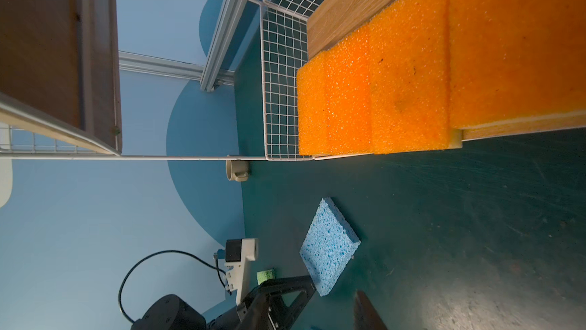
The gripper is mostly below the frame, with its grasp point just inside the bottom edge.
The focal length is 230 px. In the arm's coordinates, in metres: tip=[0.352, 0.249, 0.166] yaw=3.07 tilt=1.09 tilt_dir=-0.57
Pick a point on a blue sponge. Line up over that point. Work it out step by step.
Blue sponge: pixel (331, 241)
Going straight down, the gripper lands at: (476, 240)
Error right in the image ≈ -0.161 m
Error up in the image ≈ -0.041 m
Image right, in the arm's axes = (cos(yaw), sin(yaw)) = (cos(3.07), sin(3.07)) = (-0.997, 0.072)
Image up, in the arm's axes = (-sin(yaw), cos(yaw)) = (-0.072, -0.997)
Move = error right × image right + error up × image up = -0.161 × (-0.997, 0.072) + (-0.041) × (-0.072, -0.997) = (0.163, 0.029) m
Goal = tip + move = (0.352, 0.249) + (0.163, 0.029) = (0.515, 0.278) m
Distance to move = √(0.163² + 0.029²) = 0.166 m
Already lined up (within 0.02 m)? 0.166 ≥ 0.02, so no
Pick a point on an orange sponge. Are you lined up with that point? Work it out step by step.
Orange sponge: pixel (311, 74)
Going straight down, the gripper lands at: (476, 240)
Error right in the image ≈ -0.167 m
Error up in the image ≈ 0.162 m
Image right, in the arm's axes = (cos(yaw), sin(yaw)) = (cos(3.07), sin(3.07)) = (-0.997, 0.072)
Image up, in the arm's axes = (-sin(yaw), cos(yaw)) = (-0.072, -0.997)
Move = error right × image right + error up × image up = -0.167 × (-0.997, 0.072) + 0.162 × (-0.072, -0.997) = (0.155, -0.174) m
Goal = tip + move = (0.352, 0.249) + (0.155, -0.174) = (0.507, 0.075) m
Distance to move = √(0.155² + (-0.174)²) = 0.233 m
Lined up (within 0.02 m)? 0.233 ≥ 0.02, so no
